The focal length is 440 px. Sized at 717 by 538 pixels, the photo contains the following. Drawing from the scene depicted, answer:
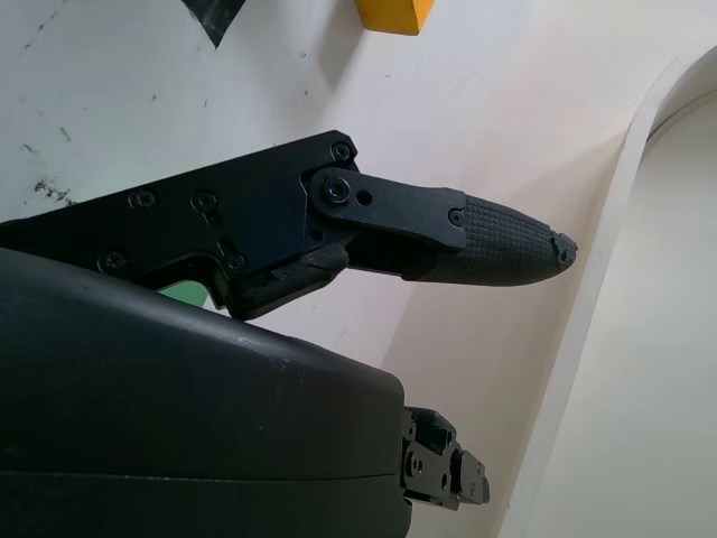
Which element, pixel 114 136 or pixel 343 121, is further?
pixel 343 121

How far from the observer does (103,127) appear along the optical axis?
0.173 meters

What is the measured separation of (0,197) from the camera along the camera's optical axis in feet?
0.501

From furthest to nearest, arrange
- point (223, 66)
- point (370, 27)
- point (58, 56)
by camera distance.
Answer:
point (370, 27) > point (223, 66) > point (58, 56)

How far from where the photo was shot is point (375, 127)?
1.142 feet

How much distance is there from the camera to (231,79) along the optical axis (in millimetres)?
218

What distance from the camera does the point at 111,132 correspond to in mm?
176

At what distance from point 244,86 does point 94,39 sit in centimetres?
7.6

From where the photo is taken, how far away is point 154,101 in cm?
18.7

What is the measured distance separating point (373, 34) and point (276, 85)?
0.344 ft

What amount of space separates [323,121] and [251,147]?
66 mm

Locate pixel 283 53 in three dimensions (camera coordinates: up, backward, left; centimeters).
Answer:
(12.0, -24.2, 4.6)

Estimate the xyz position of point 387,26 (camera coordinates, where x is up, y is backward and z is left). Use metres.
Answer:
(0.161, -0.289, -0.013)

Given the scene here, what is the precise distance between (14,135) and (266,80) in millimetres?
123

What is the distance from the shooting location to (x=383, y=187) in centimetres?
8.8

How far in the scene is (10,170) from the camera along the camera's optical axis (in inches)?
6.00

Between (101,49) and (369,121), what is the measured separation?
20.4cm

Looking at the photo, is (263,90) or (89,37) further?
(263,90)

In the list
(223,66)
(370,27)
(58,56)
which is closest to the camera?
(58,56)

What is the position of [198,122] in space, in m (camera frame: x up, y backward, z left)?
(0.070, -0.209, 0.081)

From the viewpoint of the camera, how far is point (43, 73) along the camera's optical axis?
5.93 inches

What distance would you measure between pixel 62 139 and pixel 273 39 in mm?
120
